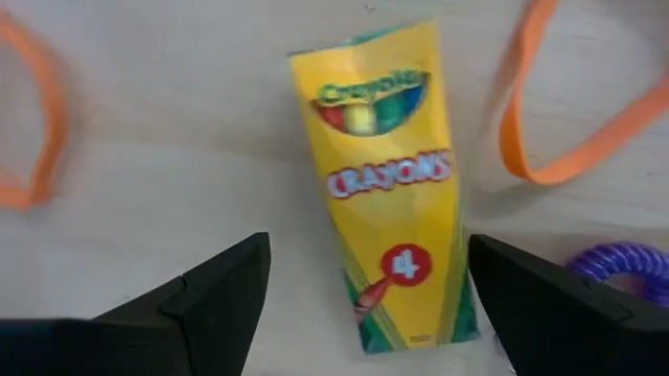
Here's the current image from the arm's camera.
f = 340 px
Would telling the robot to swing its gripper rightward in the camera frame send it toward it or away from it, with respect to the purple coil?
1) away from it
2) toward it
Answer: 2)
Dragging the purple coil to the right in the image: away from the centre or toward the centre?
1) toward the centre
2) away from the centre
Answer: 2)
